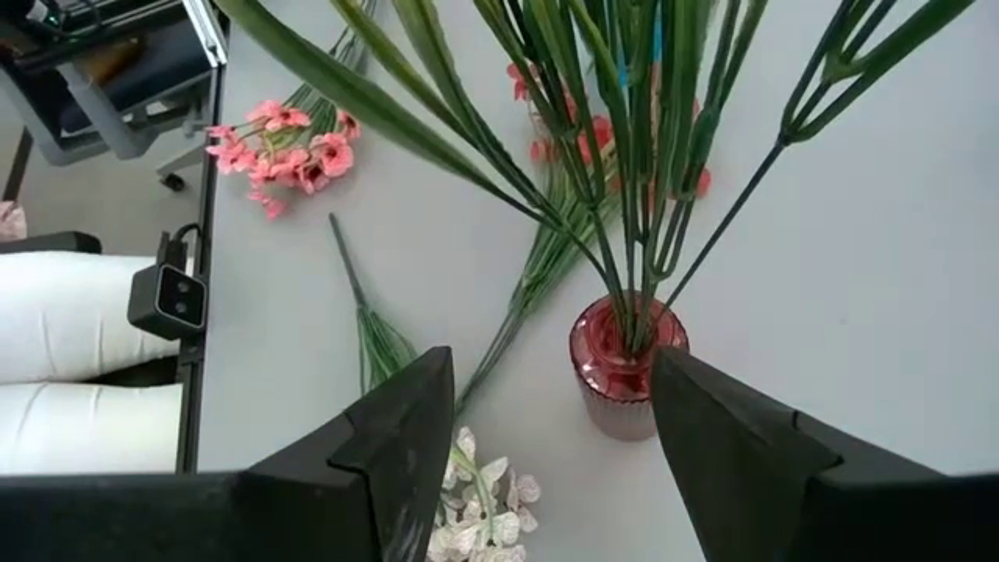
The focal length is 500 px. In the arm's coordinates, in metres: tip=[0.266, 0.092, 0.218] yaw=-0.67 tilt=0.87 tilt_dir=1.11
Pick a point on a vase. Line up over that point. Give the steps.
Vase: at (612, 373)
Spot straight below the gripper: (614, 484)
Gap right in the image ≈ 0.009 m
Gap up in the image ≈ 0.031 m
Image right, in the arm's axes = (cos(yaw), sin(yaw)) = (cos(-0.67), sin(-0.67)) = (0.784, -0.621)
Image up, in the arm's axes = (-sin(yaw), cos(yaw)) = (0.621, 0.784)
Move = gap right * image right + gap up * image up = 0.009 * (0.784, -0.621) + 0.031 * (0.621, 0.784) = (0.026, 0.019) m
Goal = tip + move = (0.266, 0.092) + (0.026, 0.019) = (0.292, 0.111) m
Distance to move = sqrt(0.026^2 + 0.019^2) = 0.032 m
Lined up already (within 0.02 m)? 0.032 >= 0.02, so no
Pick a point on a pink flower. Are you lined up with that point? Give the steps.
Pink flower: at (331, 149)
Spot straight below the gripper: (614, 484)
Gap right in the image ≈ -0.207 m
Gap up in the image ≈ 0.267 m
Image right, in the arm's axes = (cos(yaw), sin(yaw)) = (cos(-0.67), sin(-0.67)) = (0.784, -0.621)
Image up, in the arm's axes = (-sin(yaw), cos(yaw)) = (0.621, 0.784)
Move = gap right * image right + gap up * image up = -0.207 * (0.784, -0.621) + 0.267 * (0.621, 0.784) = (0.004, 0.338) m
Goal = tip + move = (0.266, 0.092) + (0.004, 0.338) = (0.270, 0.430) m
Distance to move = sqrt(0.004^2 + 0.338^2) = 0.338 m
Lined up (within 0.02 m)? 0.338 >= 0.02, so no
